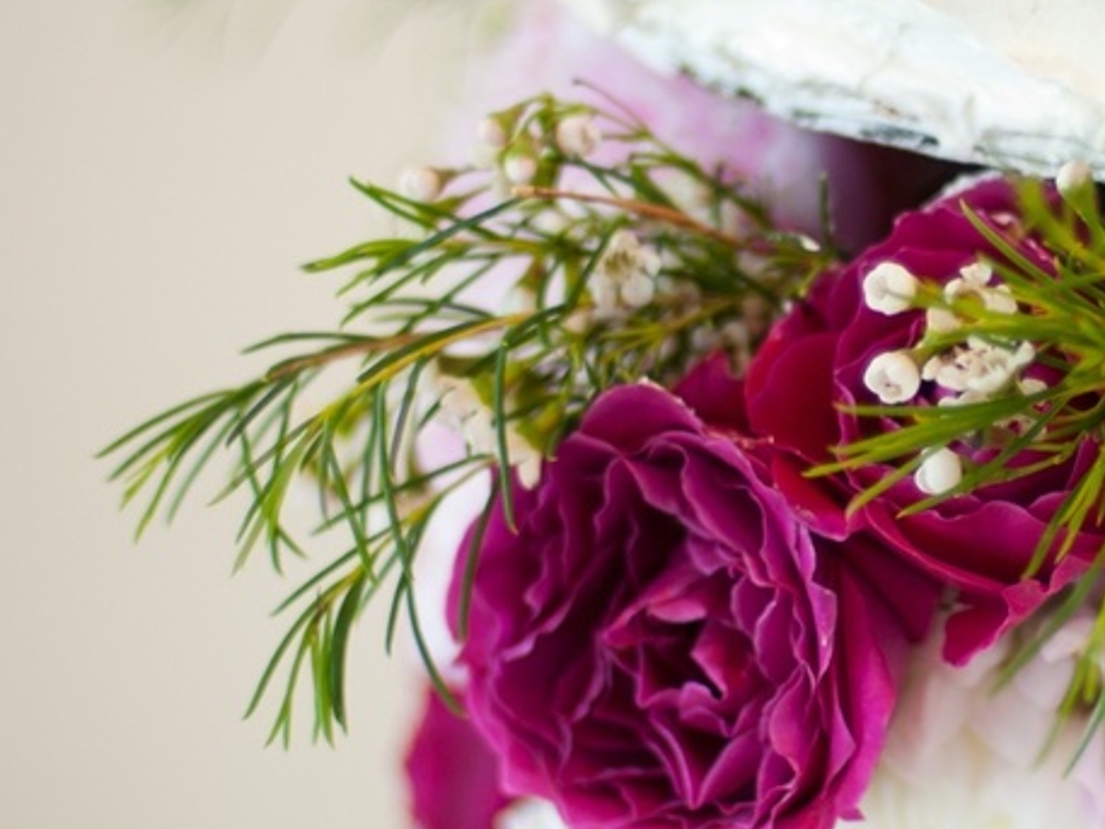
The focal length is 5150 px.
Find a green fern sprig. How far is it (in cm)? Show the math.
Location: (458, 366)
Endpoints: (235, 552), (695, 165)
Size in pixels = sqrt((695 - 235)^2 + (552 - 165)^2) = 601 px
True size: about 6.8 cm
Distance = focal length * true size / size in pixels = 5150 * 6.8 / 601 = 58.3 cm
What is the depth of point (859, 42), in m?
0.562
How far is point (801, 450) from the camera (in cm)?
55.5
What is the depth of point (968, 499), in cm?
55.0
